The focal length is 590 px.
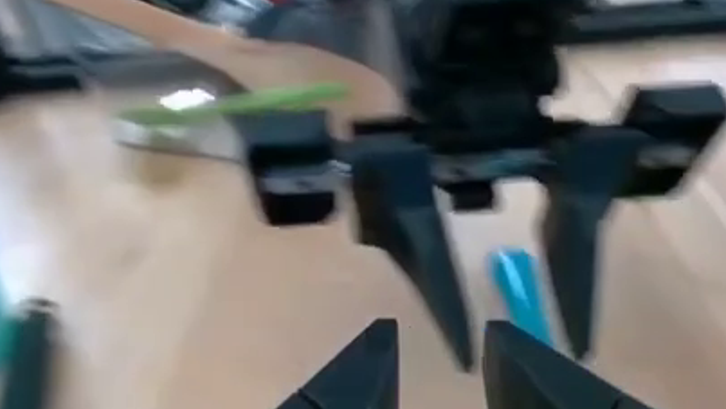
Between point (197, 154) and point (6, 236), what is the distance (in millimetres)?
130

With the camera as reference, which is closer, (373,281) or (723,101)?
(723,101)

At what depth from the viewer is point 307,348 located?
256 millimetres

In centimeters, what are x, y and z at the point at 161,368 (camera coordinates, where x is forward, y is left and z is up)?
(25.7, 8.9, -7.2)

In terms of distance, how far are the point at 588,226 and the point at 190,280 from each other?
20.4 cm

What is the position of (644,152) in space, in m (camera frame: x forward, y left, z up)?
(0.214, -0.105, 0.019)

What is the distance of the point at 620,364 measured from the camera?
22.7 centimetres

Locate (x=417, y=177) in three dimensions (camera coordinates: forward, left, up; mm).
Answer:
(205, -19, 9)

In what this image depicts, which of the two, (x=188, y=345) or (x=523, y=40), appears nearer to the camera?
(x=523, y=40)

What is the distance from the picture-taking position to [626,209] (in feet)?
1.039

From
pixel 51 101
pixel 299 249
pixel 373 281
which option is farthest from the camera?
pixel 51 101

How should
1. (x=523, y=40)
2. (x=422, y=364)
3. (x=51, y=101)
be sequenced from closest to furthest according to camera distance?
(x=523, y=40) < (x=422, y=364) < (x=51, y=101)

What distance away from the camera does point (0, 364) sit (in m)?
0.271

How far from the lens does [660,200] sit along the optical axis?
32.0 centimetres

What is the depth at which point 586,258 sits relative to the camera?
195 millimetres

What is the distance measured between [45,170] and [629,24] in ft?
1.682

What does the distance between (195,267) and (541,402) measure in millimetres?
270

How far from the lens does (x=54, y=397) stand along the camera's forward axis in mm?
250

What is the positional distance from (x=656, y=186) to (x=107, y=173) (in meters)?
0.360

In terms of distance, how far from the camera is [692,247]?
28.3 cm

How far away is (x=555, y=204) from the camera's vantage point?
213mm

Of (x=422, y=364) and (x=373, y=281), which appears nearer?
(x=422, y=364)

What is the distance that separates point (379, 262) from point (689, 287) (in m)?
0.149
